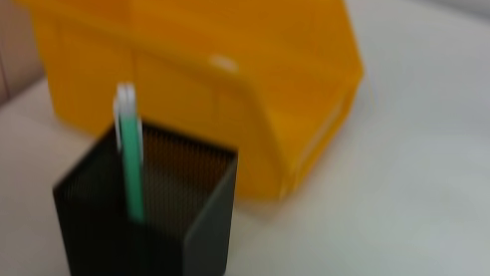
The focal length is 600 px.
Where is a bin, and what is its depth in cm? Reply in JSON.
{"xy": [233, 95], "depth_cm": 37.0}
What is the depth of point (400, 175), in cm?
48.1
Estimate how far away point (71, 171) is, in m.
0.302
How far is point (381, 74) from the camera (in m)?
0.577
